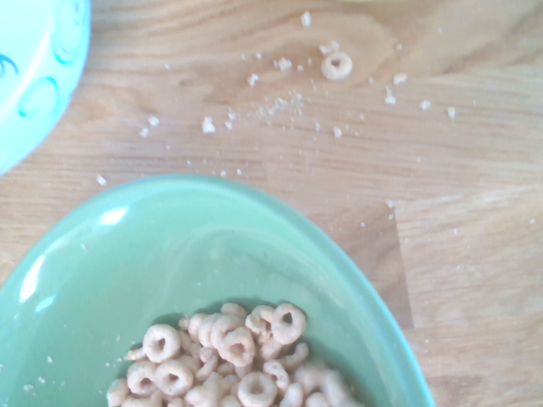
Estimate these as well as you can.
| viewer distance to the spot at pixel <103, 43> | 23 centimeters. |
| depth at the spot at pixel <74, 5> | 18 centimeters. |
| the spot at pixel <414, 80> depth value | 22 centimeters. |
| camera range to the spot at pixel <132, 78> | 23 centimeters. |
| Euclidean the spot at pixel <103, 43>–the spot at pixel <74, 5> | 5 centimeters. |
| the spot at pixel <132, 78> to the spot at pixel <472, 228> dist | 15 centimeters. |
| measured depth of the spot at pixel <458, 270> | 21 centimeters. |
